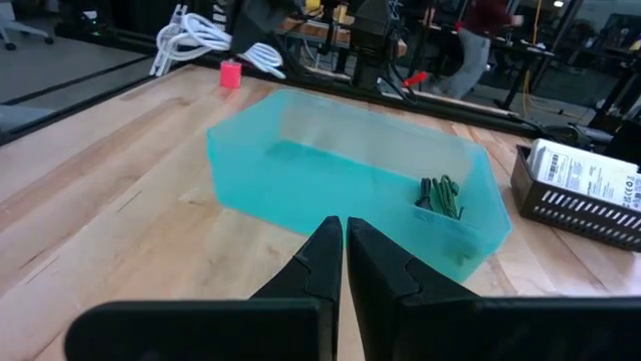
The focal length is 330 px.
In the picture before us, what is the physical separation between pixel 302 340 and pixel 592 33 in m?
4.757

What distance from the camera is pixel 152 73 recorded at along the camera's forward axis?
563mm

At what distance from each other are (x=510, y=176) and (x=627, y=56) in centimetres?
422.3

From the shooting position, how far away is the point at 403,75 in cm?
66.8

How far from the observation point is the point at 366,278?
81mm

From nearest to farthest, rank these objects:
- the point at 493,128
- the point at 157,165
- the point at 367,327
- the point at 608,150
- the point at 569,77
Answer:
the point at 367,327, the point at 157,165, the point at 493,128, the point at 608,150, the point at 569,77

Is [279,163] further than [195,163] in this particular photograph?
No

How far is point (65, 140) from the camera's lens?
345 mm

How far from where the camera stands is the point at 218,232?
0.271m

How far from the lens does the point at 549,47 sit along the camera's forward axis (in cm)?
361.1

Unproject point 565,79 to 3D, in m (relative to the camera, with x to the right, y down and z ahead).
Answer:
(2.760, -1.134, 3.664)

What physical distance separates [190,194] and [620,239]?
0.460 m

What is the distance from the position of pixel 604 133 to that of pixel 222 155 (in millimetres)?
4237

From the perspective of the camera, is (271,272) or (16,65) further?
(16,65)

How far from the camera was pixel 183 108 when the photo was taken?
18.49 inches

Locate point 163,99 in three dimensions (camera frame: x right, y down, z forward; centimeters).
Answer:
(-23.5, -12.1, 48.4)

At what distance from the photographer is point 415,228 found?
0.815 feet

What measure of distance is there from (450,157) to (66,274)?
37.5cm

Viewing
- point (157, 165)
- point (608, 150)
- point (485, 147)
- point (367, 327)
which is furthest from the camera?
point (608, 150)

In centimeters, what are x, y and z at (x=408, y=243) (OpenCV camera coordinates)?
(6.9, 5.0, 25.9)

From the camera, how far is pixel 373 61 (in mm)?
629

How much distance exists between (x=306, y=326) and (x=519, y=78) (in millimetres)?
4451

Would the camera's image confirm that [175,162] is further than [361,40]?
No
